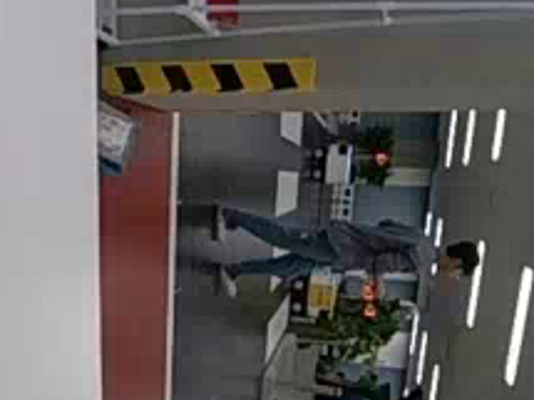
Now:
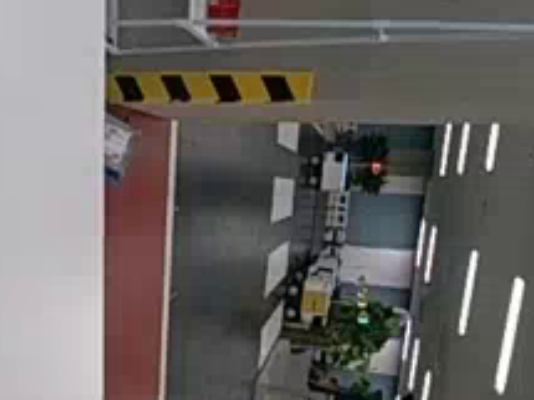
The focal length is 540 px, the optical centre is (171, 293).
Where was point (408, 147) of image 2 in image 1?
[413, 138]
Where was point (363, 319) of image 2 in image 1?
[370, 312]
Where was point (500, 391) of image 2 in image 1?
[510, 383]
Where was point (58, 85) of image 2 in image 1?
[44, 45]
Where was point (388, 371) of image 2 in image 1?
[396, 364]
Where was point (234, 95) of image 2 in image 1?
[236, 84]
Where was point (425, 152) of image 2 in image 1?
[431, 142]
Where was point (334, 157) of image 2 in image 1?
[337, 150]
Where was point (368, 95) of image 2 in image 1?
[373, 81]
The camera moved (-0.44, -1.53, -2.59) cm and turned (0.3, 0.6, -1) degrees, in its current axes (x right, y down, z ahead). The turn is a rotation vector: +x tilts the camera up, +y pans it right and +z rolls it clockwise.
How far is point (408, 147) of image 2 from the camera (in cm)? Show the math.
Same point in image 1: (413, 138)
Lens distortion: small
With the camera's turn undone = (413, 138) rotated by (-0.3, -0.6, 1) degrees = (409, 146)
Disparity in x = 409 - 408 = 1 px, too small to triangulate
Estimated depth ≈ 1004.0 cm
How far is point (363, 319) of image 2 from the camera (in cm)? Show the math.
Same point in image 1: (370, 312)
Lens distortion: small
With the camera's turn undone = (370, 312) rotated by (-0.3, -0.6, 1) degrees = (363, 318)
Disparity in y = 318 - 319 = -1 px, too small to triangulate
Estimated depth ≈ 900.5 cm
